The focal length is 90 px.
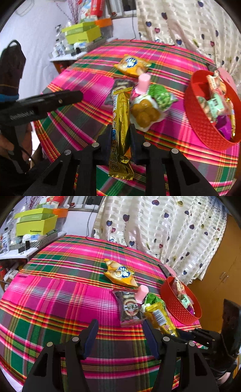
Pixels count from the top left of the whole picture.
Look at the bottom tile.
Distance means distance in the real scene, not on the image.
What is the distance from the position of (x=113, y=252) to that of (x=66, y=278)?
0.982 ft

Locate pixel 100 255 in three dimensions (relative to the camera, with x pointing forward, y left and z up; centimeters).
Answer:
(36.4, 8.1, 17.8)

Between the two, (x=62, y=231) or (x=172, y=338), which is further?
(x=62, y=231)

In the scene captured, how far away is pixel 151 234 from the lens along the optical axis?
0.590 metres

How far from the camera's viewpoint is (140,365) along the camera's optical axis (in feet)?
0.465

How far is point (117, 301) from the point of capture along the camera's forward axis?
231 mm

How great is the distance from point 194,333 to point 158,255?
0.833 meters

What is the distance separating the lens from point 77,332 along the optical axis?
0.484 ft

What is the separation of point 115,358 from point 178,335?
0.126m

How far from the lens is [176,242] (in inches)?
24.56

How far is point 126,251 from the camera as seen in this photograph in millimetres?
513

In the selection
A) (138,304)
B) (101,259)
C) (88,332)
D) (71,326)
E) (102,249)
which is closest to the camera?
(88,332)

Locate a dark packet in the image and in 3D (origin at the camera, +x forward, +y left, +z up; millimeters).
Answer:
[130, 308], at (202, -23, -25)

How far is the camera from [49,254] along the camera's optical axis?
0.857ft

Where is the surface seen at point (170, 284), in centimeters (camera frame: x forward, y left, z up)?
(38.2, -23.4, 6.1)

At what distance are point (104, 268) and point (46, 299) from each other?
21.2 centimetres

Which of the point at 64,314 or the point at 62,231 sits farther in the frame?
the point at 62,231

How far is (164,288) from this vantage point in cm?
30.2
